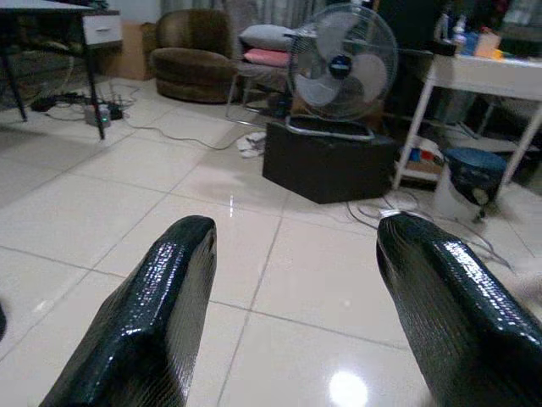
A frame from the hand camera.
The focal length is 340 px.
lens-to-point at (17,327) distance: 94.3 centimeters.
the point at (293,72) z distance from camera: 149.5 centimeters.
depth at the point at (174,281): 6.7 centimeters.
